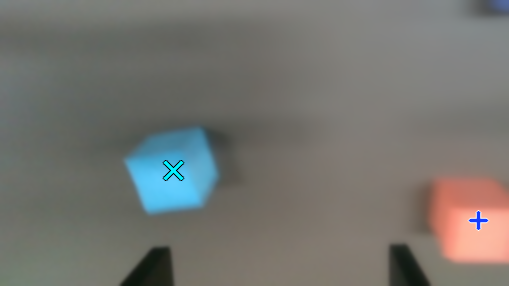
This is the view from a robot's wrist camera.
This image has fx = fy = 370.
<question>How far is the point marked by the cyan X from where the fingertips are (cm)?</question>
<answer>approx. 21.3 centimeters</answer>
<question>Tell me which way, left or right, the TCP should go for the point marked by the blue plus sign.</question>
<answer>right</answer>
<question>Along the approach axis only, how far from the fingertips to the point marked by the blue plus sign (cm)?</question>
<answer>approx. 18.1 centimeters</answer>
